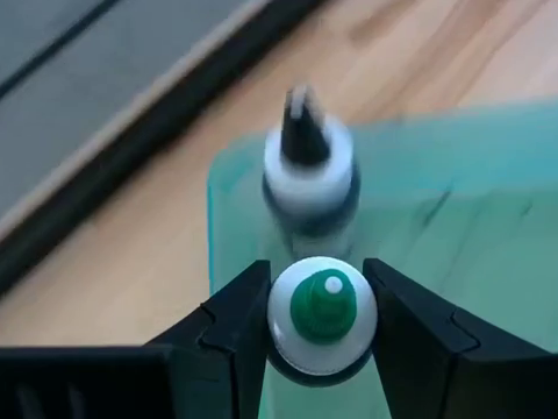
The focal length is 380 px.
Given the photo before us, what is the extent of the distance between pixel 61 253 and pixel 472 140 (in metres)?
0.230

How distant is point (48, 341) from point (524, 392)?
9.02 inches

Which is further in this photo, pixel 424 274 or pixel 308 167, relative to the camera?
pixel 424 274

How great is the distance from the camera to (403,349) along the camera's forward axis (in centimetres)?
7.5

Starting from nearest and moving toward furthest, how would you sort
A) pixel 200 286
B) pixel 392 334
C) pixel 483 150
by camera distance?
pixel 392 334
pixel 483 150
pixel 200 286

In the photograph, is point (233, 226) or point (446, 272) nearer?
point (446, 272)

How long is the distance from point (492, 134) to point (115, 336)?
21.2 centimetres

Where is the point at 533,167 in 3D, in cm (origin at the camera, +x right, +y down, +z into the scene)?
(13.5, -2.3, 19.6)

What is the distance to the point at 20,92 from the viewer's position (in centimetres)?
137.1

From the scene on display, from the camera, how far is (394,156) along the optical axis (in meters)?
0.180

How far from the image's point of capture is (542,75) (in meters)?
0.219

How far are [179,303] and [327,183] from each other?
0.424ft

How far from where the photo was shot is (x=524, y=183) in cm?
19.7

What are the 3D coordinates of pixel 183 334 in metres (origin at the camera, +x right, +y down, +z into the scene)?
(-0.016, 0.021, 0.064)

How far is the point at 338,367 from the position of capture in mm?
86

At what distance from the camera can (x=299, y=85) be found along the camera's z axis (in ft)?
0.793

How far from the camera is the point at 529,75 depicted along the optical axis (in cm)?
22.0

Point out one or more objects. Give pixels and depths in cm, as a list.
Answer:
- white collar [310, 187]: 10.8 cm
